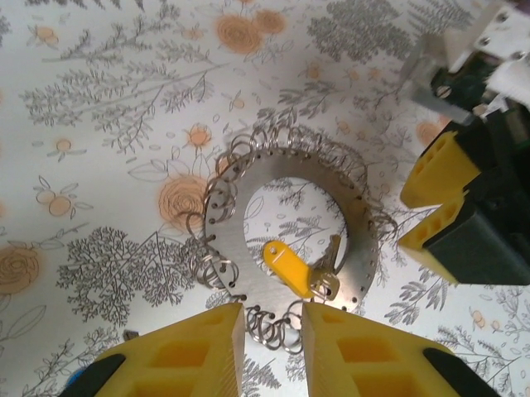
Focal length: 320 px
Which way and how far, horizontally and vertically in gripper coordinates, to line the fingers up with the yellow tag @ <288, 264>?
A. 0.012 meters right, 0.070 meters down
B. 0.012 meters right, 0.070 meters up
A
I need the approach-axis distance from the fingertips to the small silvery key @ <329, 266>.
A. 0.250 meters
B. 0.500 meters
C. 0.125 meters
C
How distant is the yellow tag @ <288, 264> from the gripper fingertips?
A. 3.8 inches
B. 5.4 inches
B
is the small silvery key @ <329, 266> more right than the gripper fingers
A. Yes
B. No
A
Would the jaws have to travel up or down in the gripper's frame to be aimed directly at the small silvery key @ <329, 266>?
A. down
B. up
A
